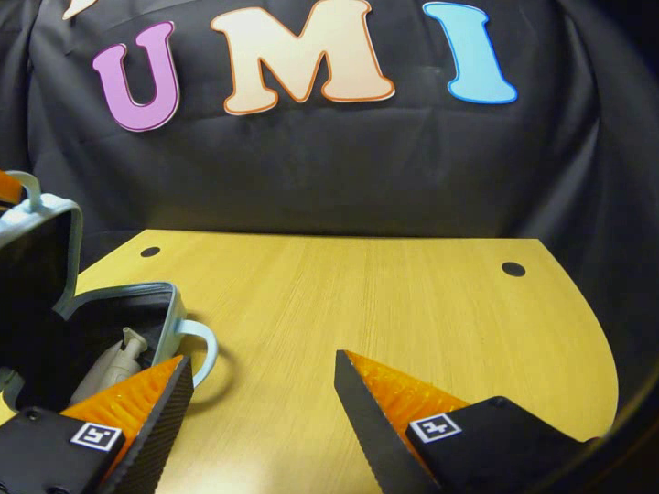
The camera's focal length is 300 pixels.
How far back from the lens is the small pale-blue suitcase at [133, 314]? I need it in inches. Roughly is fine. I'd say 17 inches.
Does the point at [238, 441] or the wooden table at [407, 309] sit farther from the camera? I think the wooden table at [407, 309].
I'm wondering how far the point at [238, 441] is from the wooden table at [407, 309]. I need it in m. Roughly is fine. Straight line: 0.36 meters.
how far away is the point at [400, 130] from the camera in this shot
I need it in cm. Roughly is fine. Depth: 61 centimeters.
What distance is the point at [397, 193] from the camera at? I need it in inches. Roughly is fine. Close to 27 inches.
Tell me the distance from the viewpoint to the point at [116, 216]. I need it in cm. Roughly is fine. About 81 centimeters from the camera.
